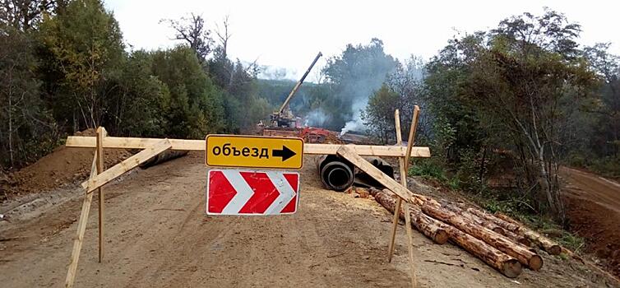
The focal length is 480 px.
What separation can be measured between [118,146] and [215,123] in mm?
25284

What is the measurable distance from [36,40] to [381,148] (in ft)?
48.3

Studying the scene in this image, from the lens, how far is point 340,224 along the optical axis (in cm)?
811

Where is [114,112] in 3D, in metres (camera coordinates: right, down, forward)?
(-7.71, -1.25, 19.05)

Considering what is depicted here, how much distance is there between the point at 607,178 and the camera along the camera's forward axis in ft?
90.3

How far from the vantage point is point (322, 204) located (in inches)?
378

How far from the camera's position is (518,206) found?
1702cm

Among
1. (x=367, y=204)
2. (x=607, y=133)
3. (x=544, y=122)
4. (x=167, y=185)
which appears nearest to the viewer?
(x=367, y=204)

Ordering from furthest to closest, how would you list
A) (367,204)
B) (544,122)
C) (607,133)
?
(607,133)
(544,122)
(367,204)

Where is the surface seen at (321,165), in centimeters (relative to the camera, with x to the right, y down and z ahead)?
(29, 53, 1183)

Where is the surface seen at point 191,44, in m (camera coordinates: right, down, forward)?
(-8.71, -7.32, 35.34)

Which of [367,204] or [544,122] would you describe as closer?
[367,204]

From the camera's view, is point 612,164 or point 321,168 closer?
point 321,168

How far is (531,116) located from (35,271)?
15.9 metres

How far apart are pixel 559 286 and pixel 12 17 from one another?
1833 centimetres

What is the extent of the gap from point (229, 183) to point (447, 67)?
871 inches

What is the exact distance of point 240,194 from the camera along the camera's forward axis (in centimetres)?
434

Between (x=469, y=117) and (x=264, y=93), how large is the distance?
41.7m

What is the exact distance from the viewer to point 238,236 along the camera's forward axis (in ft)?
23.4

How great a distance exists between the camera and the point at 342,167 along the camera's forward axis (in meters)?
11.3

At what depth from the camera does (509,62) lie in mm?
16484

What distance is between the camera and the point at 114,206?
9.34 metres

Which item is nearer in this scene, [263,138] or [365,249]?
[263,138]
